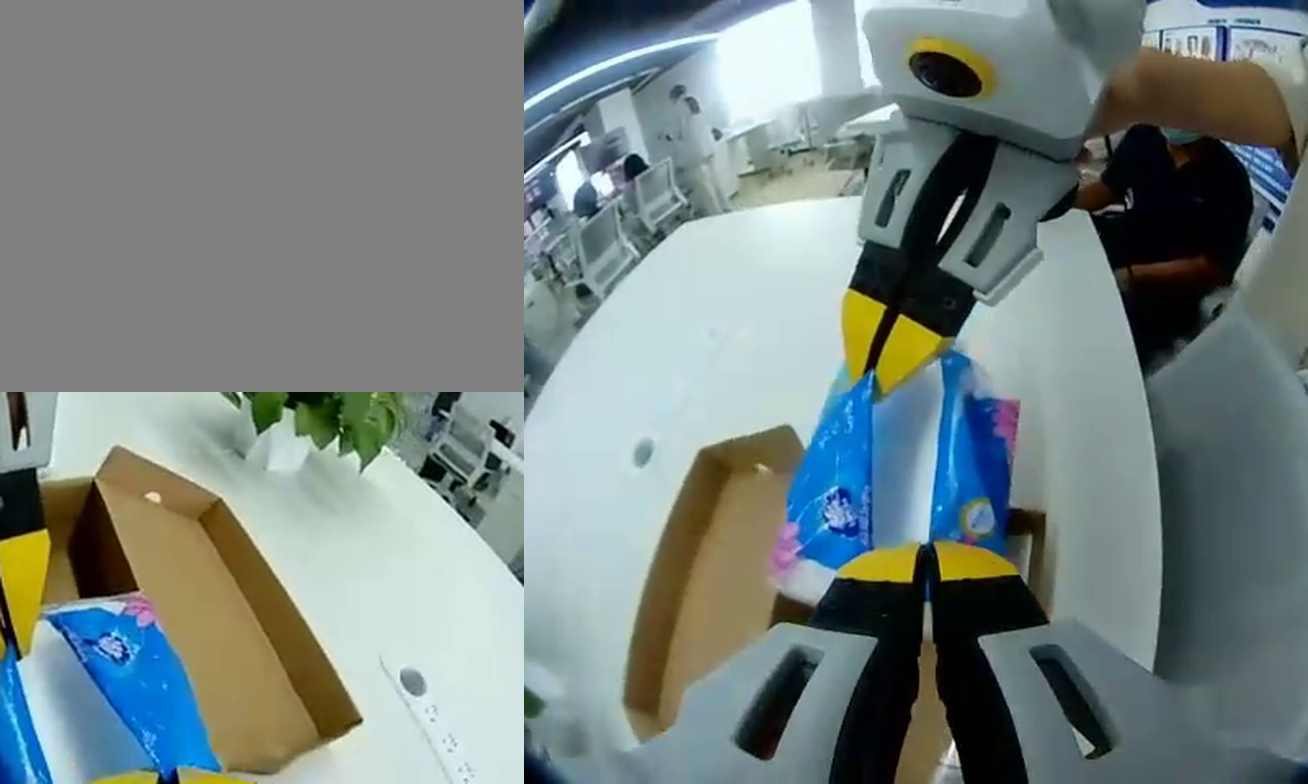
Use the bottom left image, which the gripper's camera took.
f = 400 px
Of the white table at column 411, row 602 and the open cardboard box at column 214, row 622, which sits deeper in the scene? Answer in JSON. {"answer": "white table"}
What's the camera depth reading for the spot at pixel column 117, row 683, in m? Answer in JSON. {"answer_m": 0.131}
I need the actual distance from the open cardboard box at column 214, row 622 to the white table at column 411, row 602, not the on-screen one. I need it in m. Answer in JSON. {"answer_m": 0.347}
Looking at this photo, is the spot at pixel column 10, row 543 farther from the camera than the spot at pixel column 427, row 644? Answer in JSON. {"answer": false}
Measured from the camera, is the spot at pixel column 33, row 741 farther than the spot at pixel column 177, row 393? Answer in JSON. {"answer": false}
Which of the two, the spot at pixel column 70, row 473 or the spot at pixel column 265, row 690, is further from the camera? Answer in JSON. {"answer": "spot at pixel column 70, row 473"}
